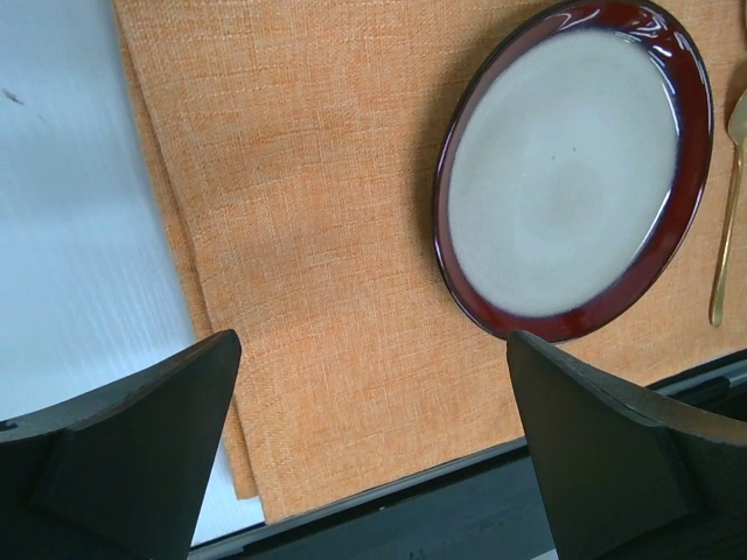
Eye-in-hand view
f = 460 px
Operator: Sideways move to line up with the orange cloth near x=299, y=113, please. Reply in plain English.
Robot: Just about 3 cm to the left.
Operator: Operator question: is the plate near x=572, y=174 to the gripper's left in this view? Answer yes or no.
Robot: no
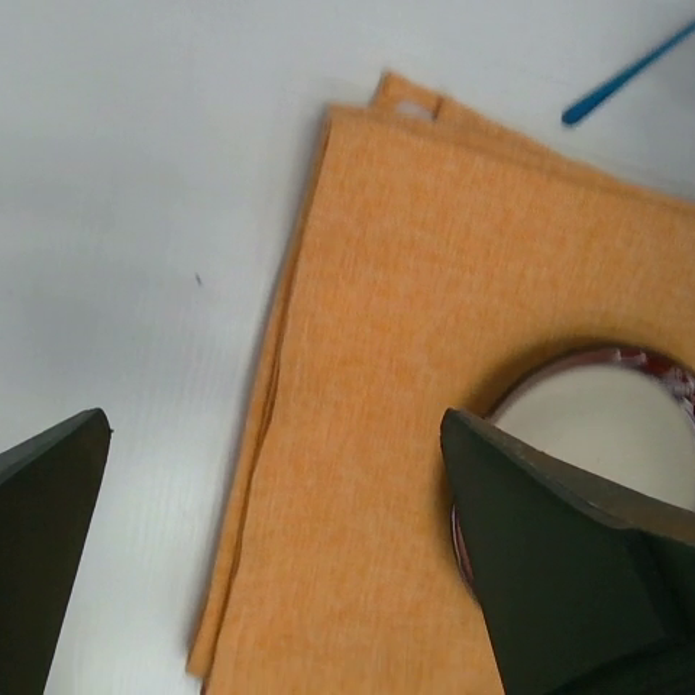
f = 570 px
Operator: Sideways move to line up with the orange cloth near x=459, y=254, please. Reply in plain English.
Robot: Just about 11 cm to the right.
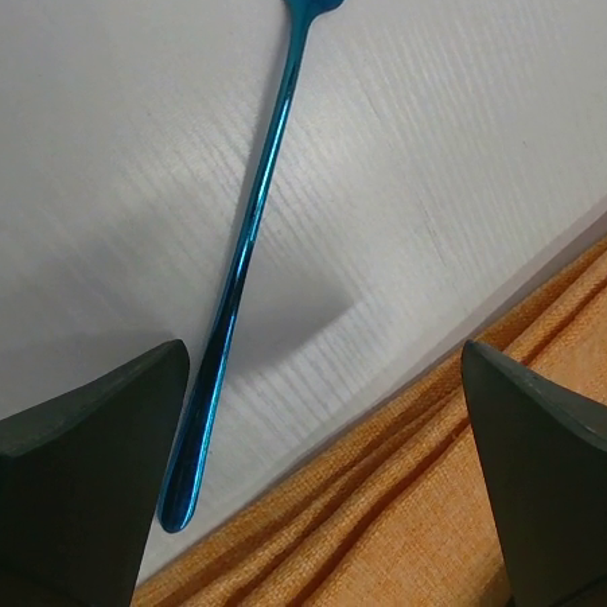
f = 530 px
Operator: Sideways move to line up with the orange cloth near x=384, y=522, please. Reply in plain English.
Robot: Just about 2 cm to the right.
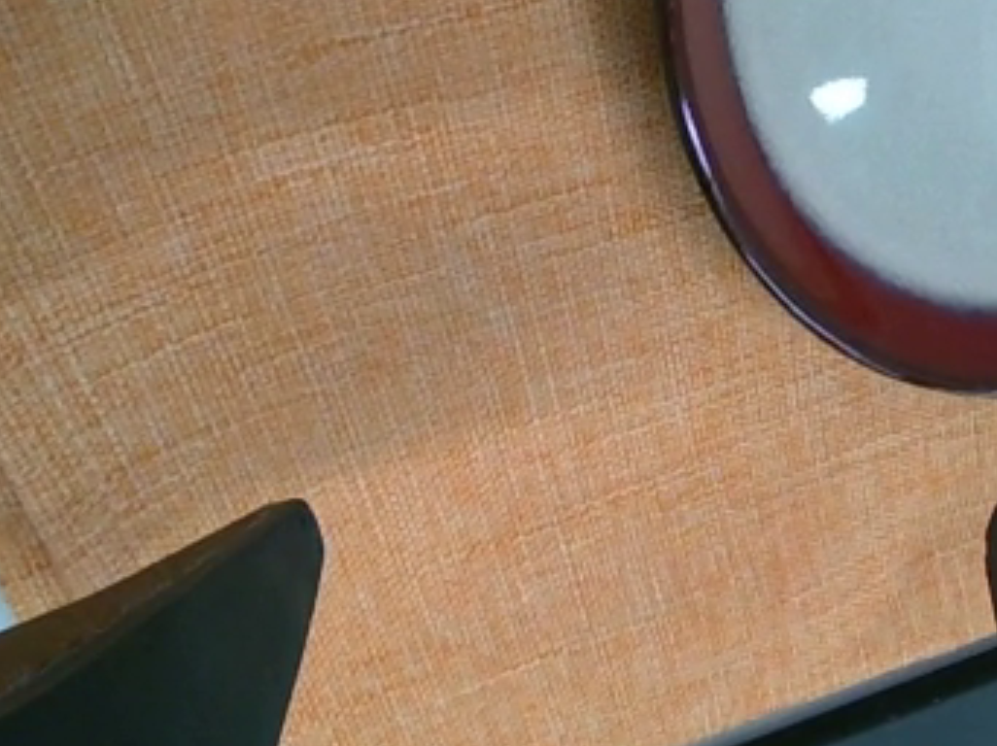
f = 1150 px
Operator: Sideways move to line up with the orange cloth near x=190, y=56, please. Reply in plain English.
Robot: Just about 7 cm to the left.
